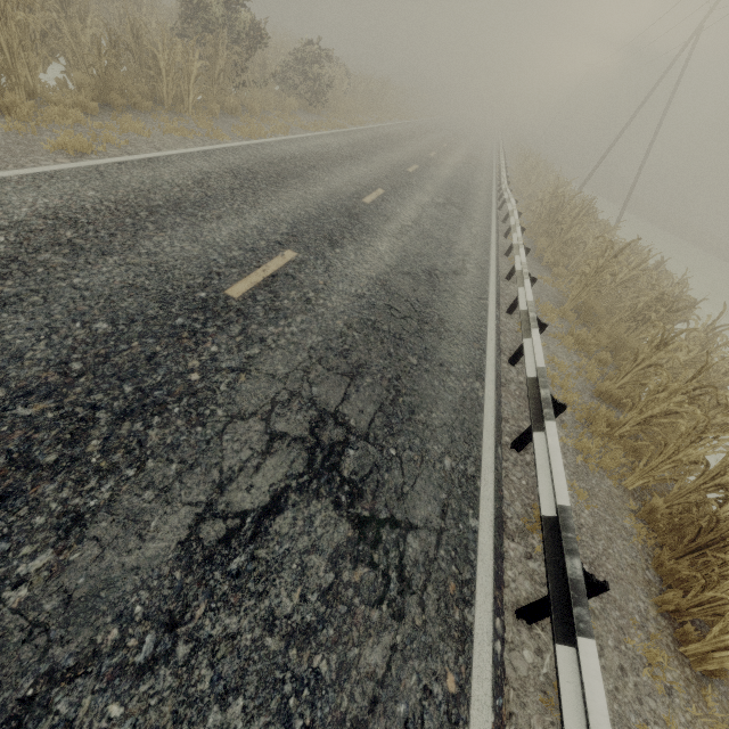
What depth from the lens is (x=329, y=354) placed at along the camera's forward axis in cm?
438

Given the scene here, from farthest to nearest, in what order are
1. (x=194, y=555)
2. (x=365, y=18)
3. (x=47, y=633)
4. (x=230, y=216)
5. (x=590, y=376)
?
(x=365, y=18) > (x=590, y=376) > (x=230, y=216) > (x=194, y=555) > (x=47, y=633)

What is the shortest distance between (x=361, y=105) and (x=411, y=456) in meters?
26.7

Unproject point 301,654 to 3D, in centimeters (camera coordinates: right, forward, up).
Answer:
(-39, 226, -180)

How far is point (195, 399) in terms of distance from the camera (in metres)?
3.26

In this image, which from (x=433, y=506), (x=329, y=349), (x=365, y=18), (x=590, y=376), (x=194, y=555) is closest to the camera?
(x=194, y=555)

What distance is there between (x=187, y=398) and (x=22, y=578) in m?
1.54

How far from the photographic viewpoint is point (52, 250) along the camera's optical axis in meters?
4.04

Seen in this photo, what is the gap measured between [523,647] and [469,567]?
685 mm

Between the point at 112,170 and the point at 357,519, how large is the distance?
6728mm

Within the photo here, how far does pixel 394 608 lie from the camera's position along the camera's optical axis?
266 centimetres

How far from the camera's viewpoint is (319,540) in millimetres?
2795

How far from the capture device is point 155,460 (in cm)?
275

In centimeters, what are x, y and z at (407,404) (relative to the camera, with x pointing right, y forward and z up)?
(50, 429, -48)

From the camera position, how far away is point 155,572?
227 cm

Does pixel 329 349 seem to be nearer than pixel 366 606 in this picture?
No

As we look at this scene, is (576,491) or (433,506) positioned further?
(576,491)

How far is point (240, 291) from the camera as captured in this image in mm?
4641

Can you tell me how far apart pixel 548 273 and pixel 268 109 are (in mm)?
12017

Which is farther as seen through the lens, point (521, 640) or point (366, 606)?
point (521, 640)
